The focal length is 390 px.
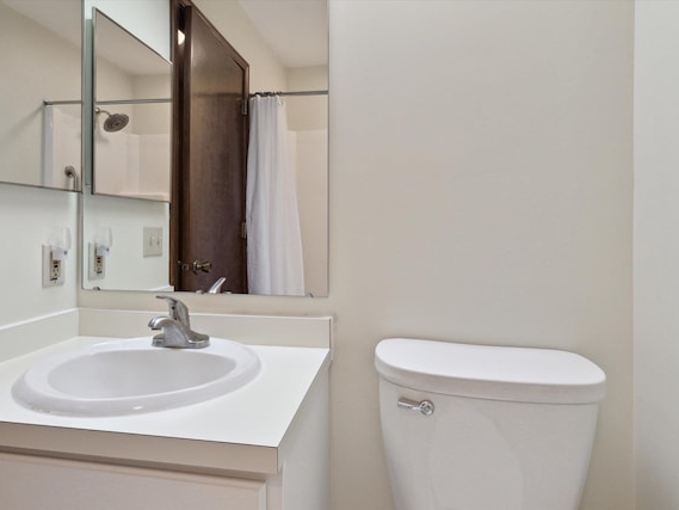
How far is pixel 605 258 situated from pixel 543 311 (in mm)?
188

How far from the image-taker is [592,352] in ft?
3.15

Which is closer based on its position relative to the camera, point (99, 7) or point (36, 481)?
point (36, 481)

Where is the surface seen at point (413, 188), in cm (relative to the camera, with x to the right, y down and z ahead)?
(19, -17, 101)

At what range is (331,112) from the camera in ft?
3.38

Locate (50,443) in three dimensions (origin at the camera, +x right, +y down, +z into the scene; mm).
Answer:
(-438, 286, 587)

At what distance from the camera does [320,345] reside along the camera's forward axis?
39.8 inches

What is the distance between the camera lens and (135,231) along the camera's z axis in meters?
1.15

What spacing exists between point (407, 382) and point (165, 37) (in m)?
1.13

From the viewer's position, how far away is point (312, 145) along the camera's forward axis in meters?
1.03

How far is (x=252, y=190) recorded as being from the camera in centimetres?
106

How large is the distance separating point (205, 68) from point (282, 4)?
0.27 metres

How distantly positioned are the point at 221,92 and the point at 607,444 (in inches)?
52.1

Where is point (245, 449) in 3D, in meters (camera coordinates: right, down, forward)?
(-0.13, 0.27, 0.55)

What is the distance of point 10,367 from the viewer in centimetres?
85

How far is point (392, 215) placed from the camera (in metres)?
1.02

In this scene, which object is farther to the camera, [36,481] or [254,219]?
[254,219]

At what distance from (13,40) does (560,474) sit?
4.94ft

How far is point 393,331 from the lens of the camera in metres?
1.02

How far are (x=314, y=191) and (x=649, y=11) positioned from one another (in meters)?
0.85

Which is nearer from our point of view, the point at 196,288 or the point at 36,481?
the point at 36,481
